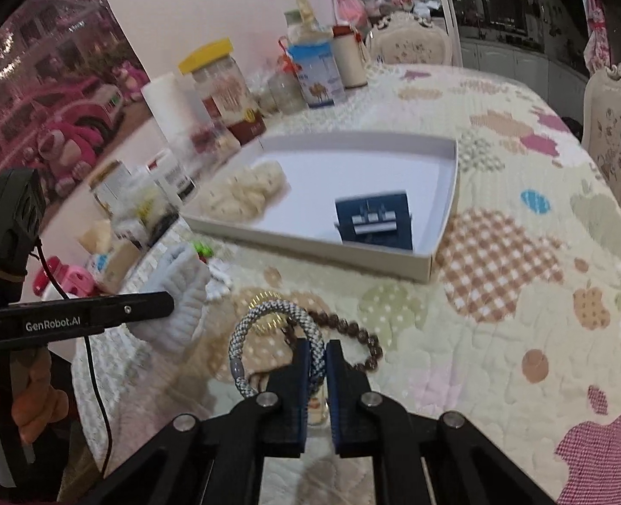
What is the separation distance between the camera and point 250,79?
61.3 cm

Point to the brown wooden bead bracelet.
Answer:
(355,333)

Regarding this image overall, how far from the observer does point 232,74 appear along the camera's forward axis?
45.7cm

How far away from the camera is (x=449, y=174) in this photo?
28.5cm

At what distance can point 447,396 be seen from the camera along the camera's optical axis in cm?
14.2

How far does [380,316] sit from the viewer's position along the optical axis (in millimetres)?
199

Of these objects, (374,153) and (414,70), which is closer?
(374,153)

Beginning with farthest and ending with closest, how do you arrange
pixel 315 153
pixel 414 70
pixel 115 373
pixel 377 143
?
pixel 414 70
pixel 315 153
pixel 377 143
pixel 115 373

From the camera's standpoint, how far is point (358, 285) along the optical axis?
8.85 inches

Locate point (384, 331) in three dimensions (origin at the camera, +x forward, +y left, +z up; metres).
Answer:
(0.190, -0.057, -0.059)

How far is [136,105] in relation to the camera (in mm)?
428

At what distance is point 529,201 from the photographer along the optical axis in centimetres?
22.4

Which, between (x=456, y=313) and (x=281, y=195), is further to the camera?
(x=281, y=195)

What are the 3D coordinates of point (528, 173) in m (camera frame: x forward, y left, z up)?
(0.253, -0.286, 0.114)

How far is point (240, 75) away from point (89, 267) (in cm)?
48.5

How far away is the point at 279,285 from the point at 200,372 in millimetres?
112

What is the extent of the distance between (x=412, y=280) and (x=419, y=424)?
0.521 ft

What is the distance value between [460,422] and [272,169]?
349 millimetres

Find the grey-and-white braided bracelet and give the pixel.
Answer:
[255, 324]
